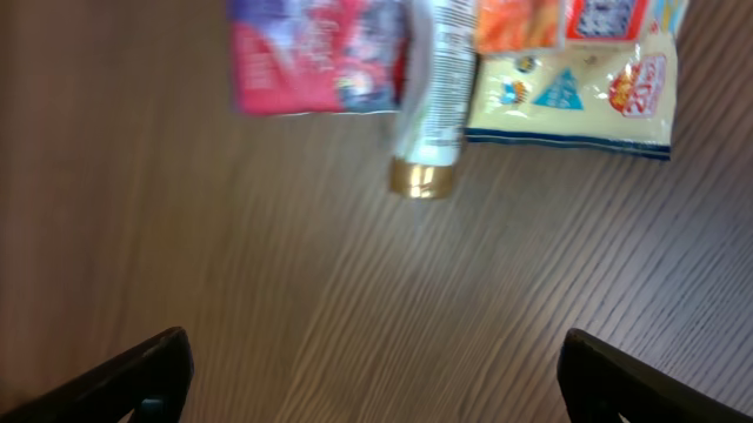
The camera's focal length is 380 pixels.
Do we move right or left to line up with the crinkled packet near (x=579, y=98)? Answer in a sentence. -> The side of the gripper that the crinkled packet near (x=579, y=98) is on is the right.
How far off is the crinkled packet near (x=579, y=98) from whoever took this picture? Measure in cm. Answer in a sentence. -> The depth of the crinkled packet near (x=579, y=98) is 25.4 cm.
